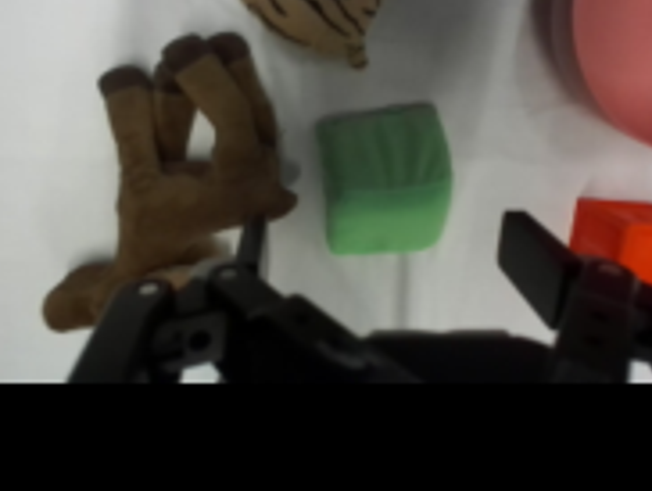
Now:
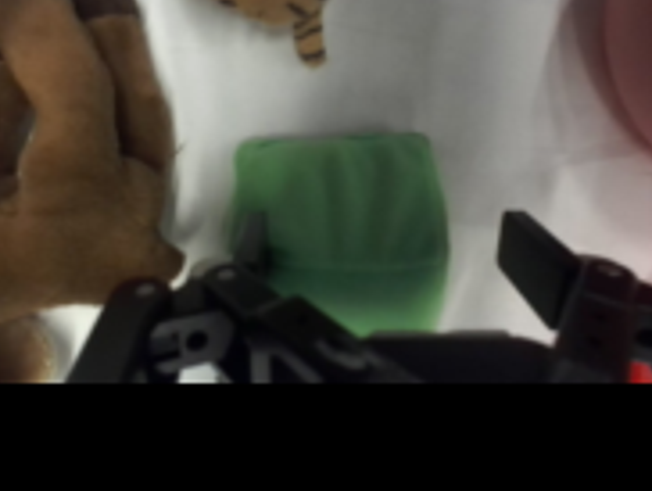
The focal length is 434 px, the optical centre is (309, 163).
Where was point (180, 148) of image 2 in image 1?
[283, 131]
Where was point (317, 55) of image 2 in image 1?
[362, 63]
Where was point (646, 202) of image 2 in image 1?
[587, 133]
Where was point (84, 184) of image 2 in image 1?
[247, 165]
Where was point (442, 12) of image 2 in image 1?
[442, 22]
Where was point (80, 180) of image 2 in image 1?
[245, 163]
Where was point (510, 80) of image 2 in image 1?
[491, 62]
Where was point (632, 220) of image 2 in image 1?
[577, 145]
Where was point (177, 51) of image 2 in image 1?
[272, 70]
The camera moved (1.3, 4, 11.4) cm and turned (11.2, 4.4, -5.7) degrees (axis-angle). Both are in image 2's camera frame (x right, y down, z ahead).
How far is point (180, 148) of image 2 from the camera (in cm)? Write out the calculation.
Same point in image 1: (283, 131)
Lens distortion: small
Without the rotation = (283, 131) rotated by (-11.2, -4.4, 5.7) degrees = (248, 212)
Shift in x = 248 − 180 = 68 px
Pixels from centre = 248 − 309 = -61 px
Depth = (focal length × move right − pixels from centre × move ahead) ÷ shift = (434 × 1.3 − (-61) × 11.4) ÷ 68 = (564.2 − (-695.4)) ÷ 68 = 1259.6 ÷ 68 = 18.5 cm
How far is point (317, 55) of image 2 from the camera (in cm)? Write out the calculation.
Same point in image 1: (362, 63)
Lens distortion: small
Without the rotation = (362, 63) rotated by (-11.2, -4.4, 5.7) degrees = (333, 154)
Shift in y = 154 − 55 = 99 px
Pixels from centre = 154 − 163 = -9 px
Depth = (focal length × move down − pixels from centre × move ahead) ÷ shift = (434 × 4 − (-9) × 11.4) ÷ 99 = (1736 − (-102.6)) ÷ 99 = 1838.6 ÷ 99 = 18.6 cm
